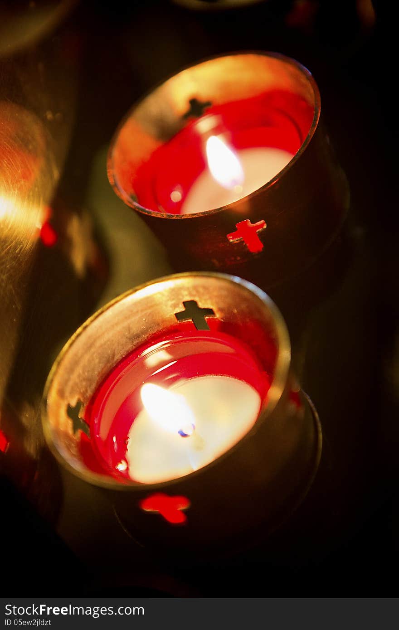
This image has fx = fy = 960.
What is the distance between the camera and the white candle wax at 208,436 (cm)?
25.3 centimeters
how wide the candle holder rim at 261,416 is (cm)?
6.0 centimeters
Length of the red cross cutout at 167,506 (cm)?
1.0 centimeters
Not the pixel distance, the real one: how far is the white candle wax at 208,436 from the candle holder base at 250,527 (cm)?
3.5 centimeters
